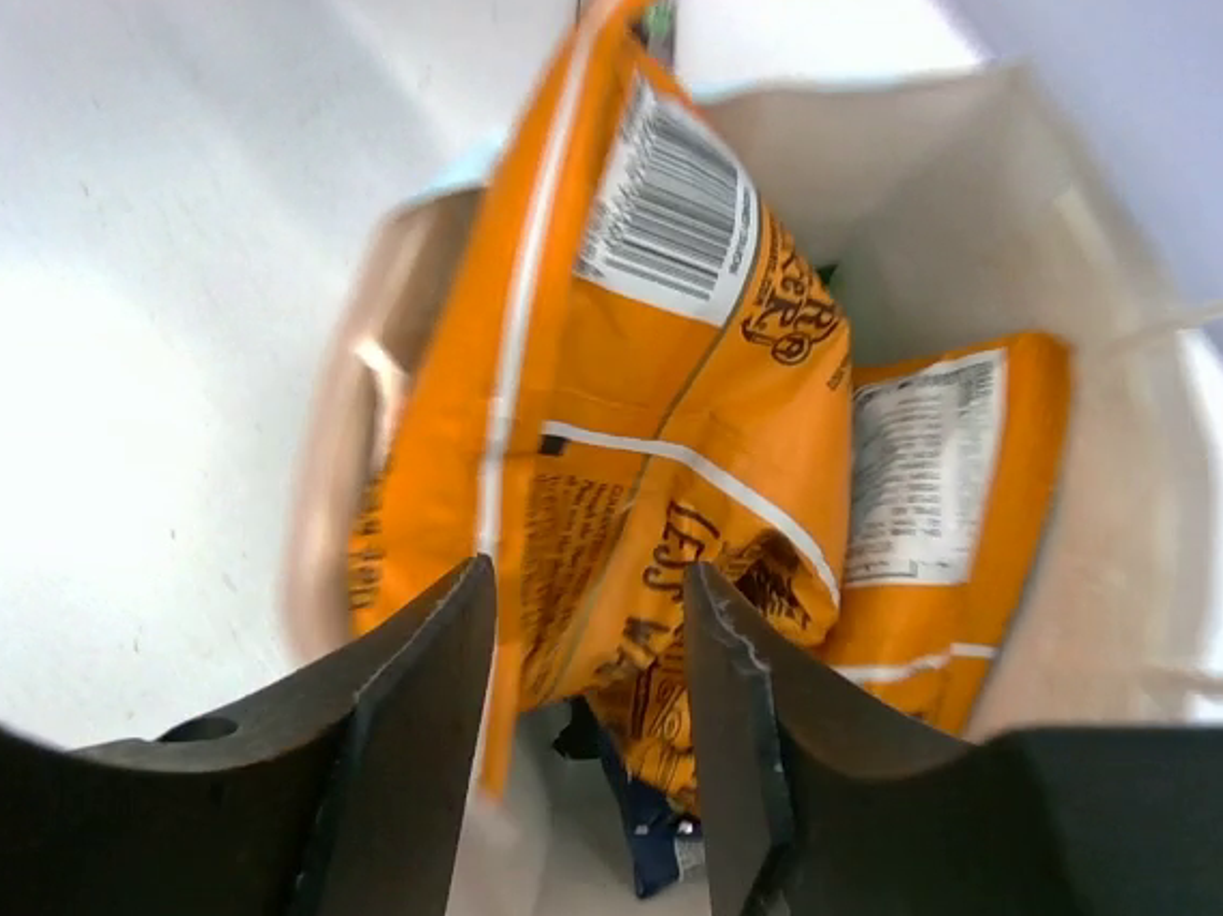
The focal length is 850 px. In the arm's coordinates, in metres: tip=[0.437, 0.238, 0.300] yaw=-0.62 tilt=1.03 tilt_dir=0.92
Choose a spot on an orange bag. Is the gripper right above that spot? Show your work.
Orange bag: pixel (626, 411)
Where the gripper would land: (585, 583)
Offset right in the image ≈ 0.009 m
Offset up in the image ≈ 0.036 m
Image right, in the arm's axes = (cos(yaw), sin(yaw)) = (cos(-0.62), sin(-0.62)) = (0.814, -0.581)
Image up, in the arm's axes = (-sin(yaw), cos(yaw)) = (0.581, 0.814)
Move = offset right × image right + offset up × image up = 0.009 × (0.814, -0.581) + 0.036 × (0.581, 0.814) = (0.028, 0.024) m
Target = tip + move = (0.437, 0.238) + (0.028, 0.024) = (0.465, 0.262) m
Distance to move = √(0.028² + 0.024²) = 0.037 m
Lined up (within 0.02 m)? 0.037 ≥ 0.02, so no
